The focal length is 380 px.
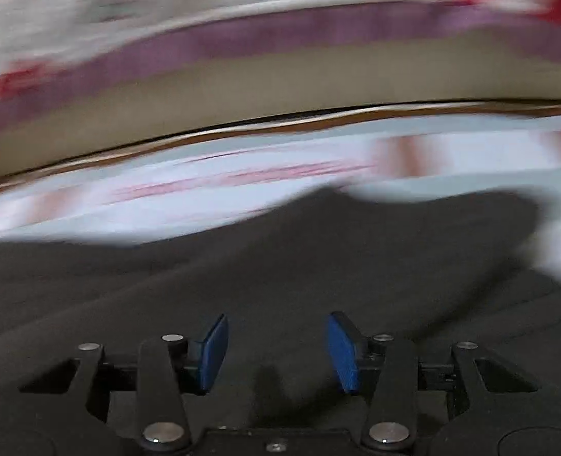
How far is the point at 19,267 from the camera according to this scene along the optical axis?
301mm

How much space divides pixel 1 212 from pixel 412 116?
53.4 centimetres

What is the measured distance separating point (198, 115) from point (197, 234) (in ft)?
0.628

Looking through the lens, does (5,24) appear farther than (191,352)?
Yes

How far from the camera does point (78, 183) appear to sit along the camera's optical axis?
0.418m

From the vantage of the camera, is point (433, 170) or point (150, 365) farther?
point (433, 170)

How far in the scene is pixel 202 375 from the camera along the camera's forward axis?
0.091m

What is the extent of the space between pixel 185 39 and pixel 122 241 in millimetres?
210

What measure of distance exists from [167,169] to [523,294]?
346 mm

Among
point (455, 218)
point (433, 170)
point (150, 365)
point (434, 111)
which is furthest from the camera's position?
point (434, 111)

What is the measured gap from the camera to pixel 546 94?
336 millimetres

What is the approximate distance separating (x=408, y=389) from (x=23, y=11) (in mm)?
490

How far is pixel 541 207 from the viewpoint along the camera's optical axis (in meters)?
0.244

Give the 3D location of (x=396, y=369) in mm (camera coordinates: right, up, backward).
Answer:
(26, -31, -78)

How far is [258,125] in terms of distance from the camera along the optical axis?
41.3cm

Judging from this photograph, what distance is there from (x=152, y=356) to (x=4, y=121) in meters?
0.508

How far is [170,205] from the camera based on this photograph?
0.342m

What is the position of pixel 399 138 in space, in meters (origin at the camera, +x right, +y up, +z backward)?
(0.112, 0.084, -0.340)

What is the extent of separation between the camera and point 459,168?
11.57 inches

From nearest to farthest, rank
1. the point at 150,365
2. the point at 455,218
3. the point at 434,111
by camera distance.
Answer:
the point at 150,365
the point at 455,218
the point at 434,111

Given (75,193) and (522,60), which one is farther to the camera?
(75,193)

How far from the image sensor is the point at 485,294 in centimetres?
20.4

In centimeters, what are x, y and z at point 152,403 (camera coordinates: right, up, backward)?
(-2.4, -3.3, -6.3)
